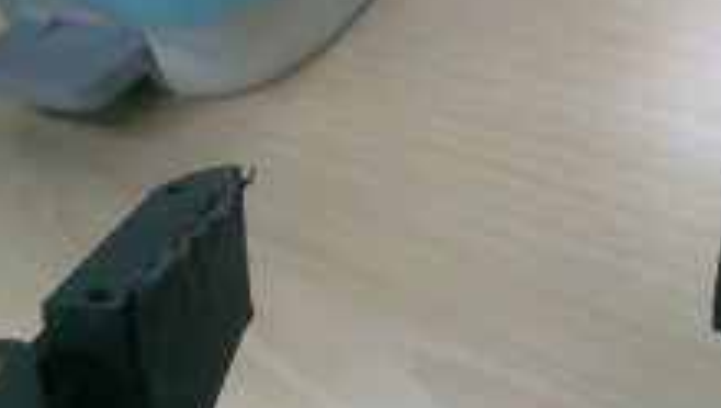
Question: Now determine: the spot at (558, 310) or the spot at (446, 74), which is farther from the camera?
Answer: the spot at (446, 74)

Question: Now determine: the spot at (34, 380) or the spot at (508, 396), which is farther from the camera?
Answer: the spot at (508, 396)

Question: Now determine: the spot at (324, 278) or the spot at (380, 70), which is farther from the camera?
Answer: the spot at (380, 70)

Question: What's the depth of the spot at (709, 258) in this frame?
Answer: 20.3 centimeters

